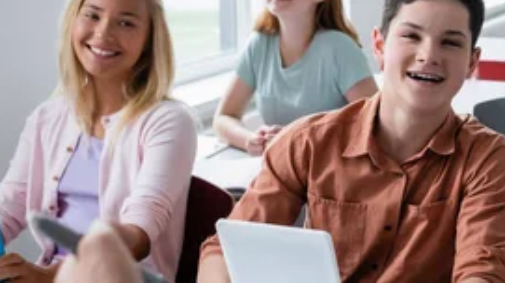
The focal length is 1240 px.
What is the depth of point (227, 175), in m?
2.637
